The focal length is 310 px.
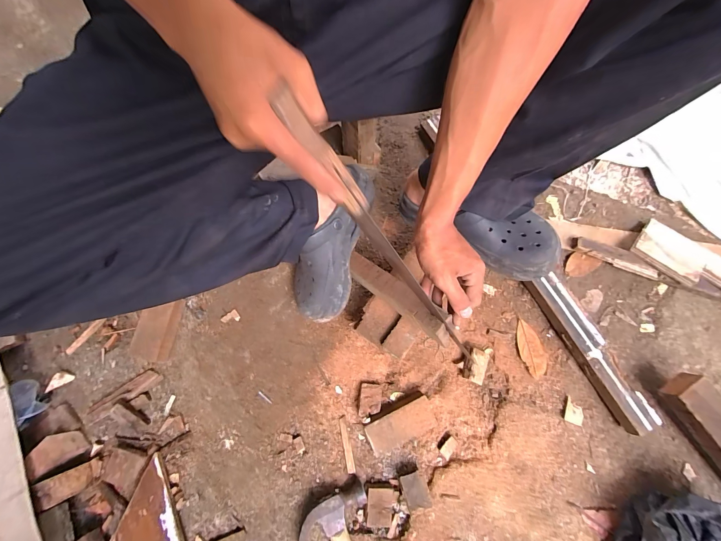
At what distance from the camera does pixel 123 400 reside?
1.762 feet

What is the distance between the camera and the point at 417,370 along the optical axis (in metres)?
0.59

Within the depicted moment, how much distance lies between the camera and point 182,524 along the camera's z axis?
19.72 inches

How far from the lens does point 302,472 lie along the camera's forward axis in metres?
0.53

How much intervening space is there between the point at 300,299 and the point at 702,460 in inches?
28.67

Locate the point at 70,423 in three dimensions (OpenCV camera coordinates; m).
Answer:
(-0.499, 0.263, 0.541)

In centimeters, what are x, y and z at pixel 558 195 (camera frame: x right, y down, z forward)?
(42.3, -15.9, 67.3)

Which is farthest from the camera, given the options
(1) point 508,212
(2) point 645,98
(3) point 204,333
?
(3) point 204,333

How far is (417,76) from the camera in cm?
32.3

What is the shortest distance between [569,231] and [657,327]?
0.23 meters

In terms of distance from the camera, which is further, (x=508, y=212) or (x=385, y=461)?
(x=385, y=461)

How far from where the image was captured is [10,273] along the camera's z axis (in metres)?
0.28

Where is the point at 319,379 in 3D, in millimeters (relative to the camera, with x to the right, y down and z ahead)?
(-74, 198, 573)

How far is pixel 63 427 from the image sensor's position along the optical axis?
1.750 feet

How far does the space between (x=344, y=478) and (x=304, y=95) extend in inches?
22.20

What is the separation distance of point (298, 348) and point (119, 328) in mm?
356

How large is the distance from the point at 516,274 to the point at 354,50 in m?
0.39

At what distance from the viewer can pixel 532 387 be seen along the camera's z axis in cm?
56.3

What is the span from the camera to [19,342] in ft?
1.91

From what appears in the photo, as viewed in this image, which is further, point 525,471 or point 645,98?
point 525,471

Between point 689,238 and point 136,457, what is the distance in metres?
1.07

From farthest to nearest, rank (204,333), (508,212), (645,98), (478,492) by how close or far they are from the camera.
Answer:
(204,333)
(478,492)
(508,212)
(645,98)
